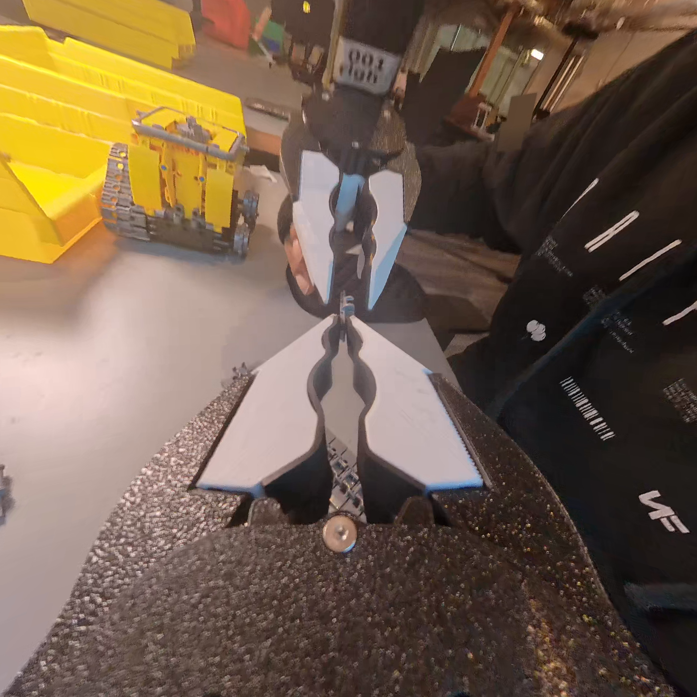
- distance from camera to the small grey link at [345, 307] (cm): 15.7
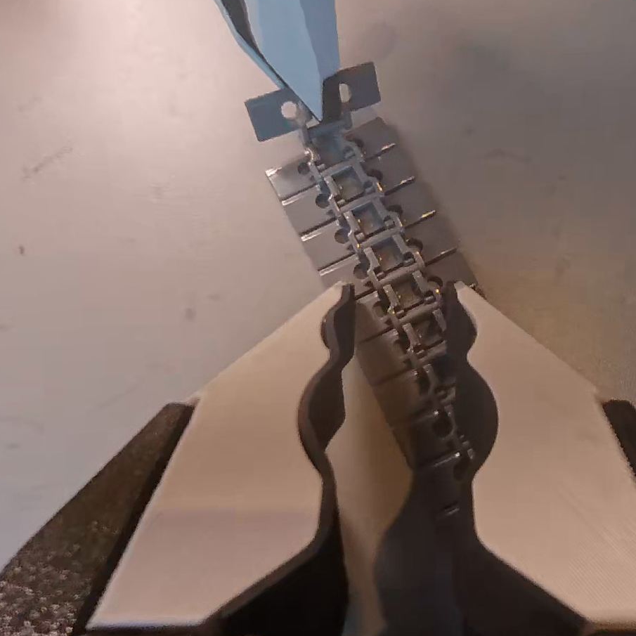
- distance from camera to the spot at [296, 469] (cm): 8.3
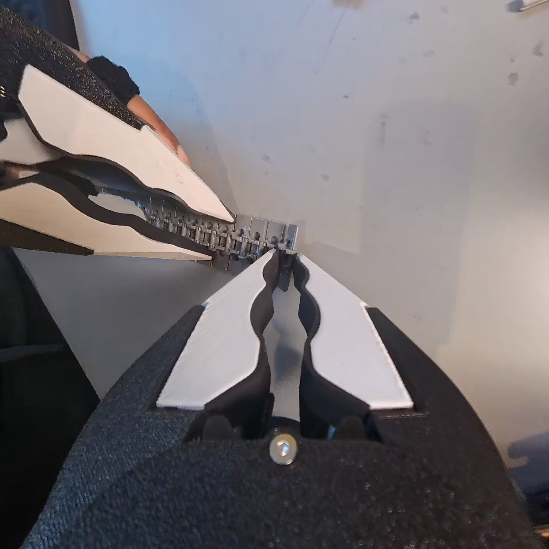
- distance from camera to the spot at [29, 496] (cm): 20.2
